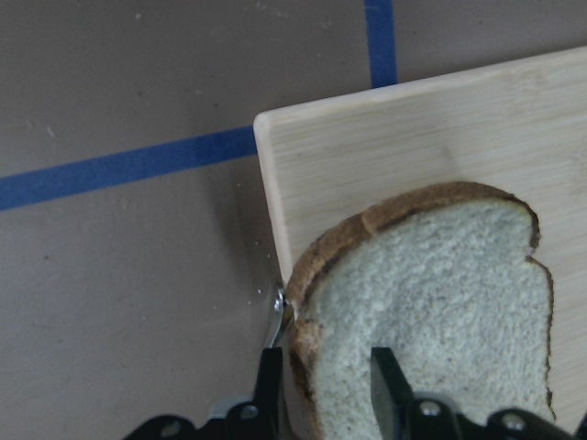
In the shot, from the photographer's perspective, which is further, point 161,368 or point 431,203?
point 161,368

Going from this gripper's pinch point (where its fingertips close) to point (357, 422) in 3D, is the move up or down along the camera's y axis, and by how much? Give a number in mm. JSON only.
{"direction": "down", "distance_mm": 19}

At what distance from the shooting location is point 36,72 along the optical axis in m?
0.12

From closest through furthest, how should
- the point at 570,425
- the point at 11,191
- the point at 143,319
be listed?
the point at 11,191 < the point at 143,319 < the point at 570,425

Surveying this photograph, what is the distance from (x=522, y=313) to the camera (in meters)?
0.17

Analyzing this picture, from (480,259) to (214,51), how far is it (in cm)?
11.4

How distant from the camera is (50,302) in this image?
14.4cm

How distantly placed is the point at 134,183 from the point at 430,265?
0.10 meters

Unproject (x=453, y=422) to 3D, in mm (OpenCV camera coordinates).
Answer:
(38, 51, 105)

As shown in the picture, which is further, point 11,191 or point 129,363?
point 129,363

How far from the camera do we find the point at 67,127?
127 millimetres

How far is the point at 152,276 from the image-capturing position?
150 millimetres

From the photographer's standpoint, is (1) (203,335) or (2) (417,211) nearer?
(2) (417,211)

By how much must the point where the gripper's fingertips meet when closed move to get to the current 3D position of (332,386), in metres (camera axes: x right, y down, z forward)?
(0.001, 0.001, -0.006)

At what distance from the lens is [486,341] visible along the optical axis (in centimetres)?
16.7

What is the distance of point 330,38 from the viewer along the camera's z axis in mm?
138

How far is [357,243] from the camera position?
13.7cm

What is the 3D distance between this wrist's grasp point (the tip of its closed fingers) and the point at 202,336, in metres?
0.05

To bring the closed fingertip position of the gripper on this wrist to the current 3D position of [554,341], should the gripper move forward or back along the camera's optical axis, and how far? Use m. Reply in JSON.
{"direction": "forward", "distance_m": 0.040}

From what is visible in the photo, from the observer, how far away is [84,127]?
0.421 ft

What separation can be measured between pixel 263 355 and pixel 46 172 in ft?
0.29

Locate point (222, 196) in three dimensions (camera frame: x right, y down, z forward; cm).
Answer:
(-2.6, -0.7, 14.7)

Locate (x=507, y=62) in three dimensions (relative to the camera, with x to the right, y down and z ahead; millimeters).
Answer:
(76, -57, 155)

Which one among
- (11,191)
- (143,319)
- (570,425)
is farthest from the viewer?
(570,425)

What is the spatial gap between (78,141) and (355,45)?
9.3 cm

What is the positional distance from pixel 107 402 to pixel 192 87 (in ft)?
0.40

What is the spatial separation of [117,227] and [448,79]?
122 millimetres
